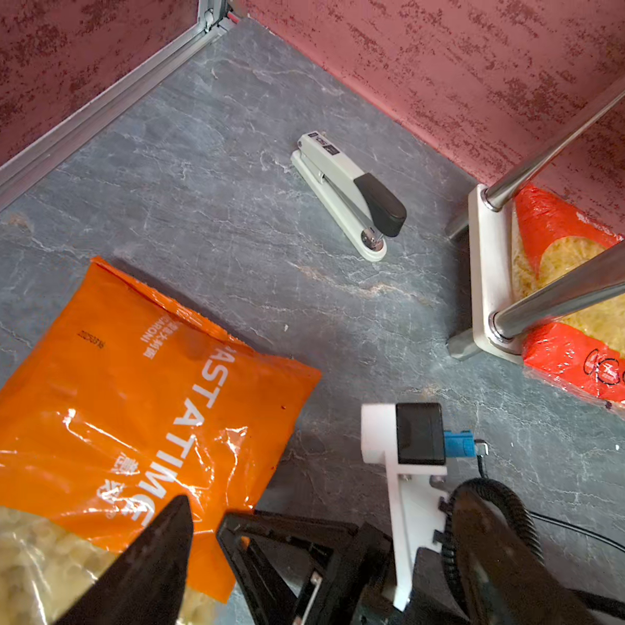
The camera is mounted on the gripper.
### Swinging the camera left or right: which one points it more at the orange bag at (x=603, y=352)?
right

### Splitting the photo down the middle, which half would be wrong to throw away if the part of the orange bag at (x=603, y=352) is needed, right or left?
right

